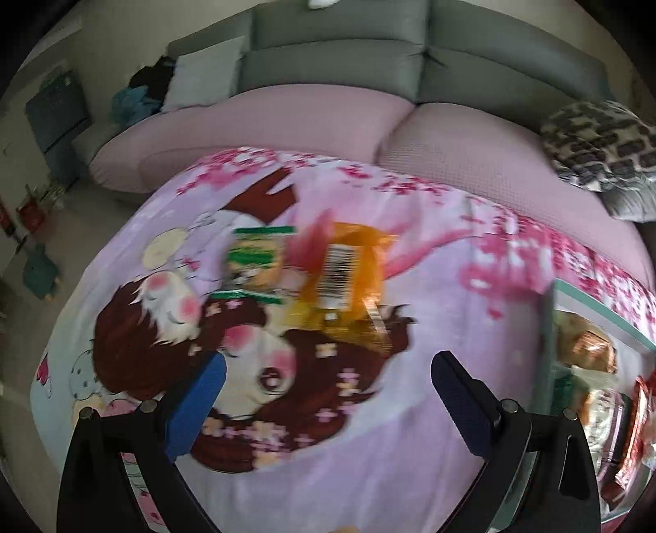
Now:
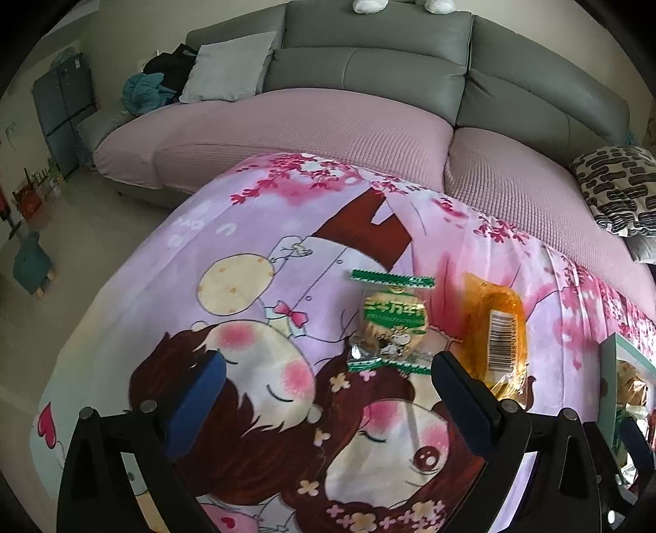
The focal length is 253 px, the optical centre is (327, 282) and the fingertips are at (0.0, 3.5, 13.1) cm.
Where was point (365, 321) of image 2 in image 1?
[228, 261]
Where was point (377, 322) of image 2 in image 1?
[236, 261]
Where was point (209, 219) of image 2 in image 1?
[159, 209]
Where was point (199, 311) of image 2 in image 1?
[140, 269]
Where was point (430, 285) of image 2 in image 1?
[291, 232]
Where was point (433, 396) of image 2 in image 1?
[286, 325]
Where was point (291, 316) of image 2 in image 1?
[189, 264]
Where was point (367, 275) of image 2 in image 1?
[245, 231]
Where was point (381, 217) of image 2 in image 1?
[278, 188]
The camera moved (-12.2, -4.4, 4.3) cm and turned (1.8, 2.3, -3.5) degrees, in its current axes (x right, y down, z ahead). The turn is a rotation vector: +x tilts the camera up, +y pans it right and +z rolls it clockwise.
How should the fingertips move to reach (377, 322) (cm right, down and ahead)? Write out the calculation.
Match in image 1: (236, 261)
Lens distortion: small
Corrected for the turn = (236, 261) rotated by (-1.8, -2.3, 3.5) degrees = (226, 263)
Shift in x = 226 - 377 = -151 px
Pixels from centre = 226 - 327 = -101 px
Depth = (focal length * move right - pixels from centre * move ahead) / shift = (253 * (-12.2) - (-101) * 4.3) / (-151) = (-3086.6 - (-434.3)) / (-151) = -2652.3 / (-151) = 17.6 cm
Right of the camera ~ 3.6 cm
Down from the camera ~ 2.9 cm
From the fingertips = (right, down, depth) - fingertips = (3.6, 2.9, 17.6) - (0.0, 3.5, 13.1) = (3.6, -0.6, 4.5) cm
Between the fingers? no
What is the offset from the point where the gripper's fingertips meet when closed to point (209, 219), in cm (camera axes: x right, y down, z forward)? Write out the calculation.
Match in image 1: (159, 209)
Lens distortion: too large to triangulate
Depth ~ 25.0 cm
Right of the camera ~ -12.9 cm
Down from the camera ~ -7.0 cm
From the fingertips = (right, down, depth) - fingertips = (-12.9, -7.0, 25.0) - (0.0, 3.5, 13.1) = (-12.9, -10.5, 11.9) cm
Between the fingers? no
